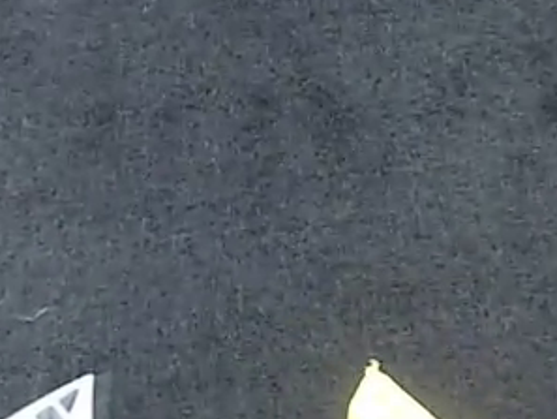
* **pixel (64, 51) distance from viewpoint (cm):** 17.3
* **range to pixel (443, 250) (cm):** 16.7
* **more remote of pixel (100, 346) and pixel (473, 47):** pixel (473, 47)
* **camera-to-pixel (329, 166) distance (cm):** 17.3
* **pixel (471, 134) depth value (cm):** 17.9
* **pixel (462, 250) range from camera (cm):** 16.9
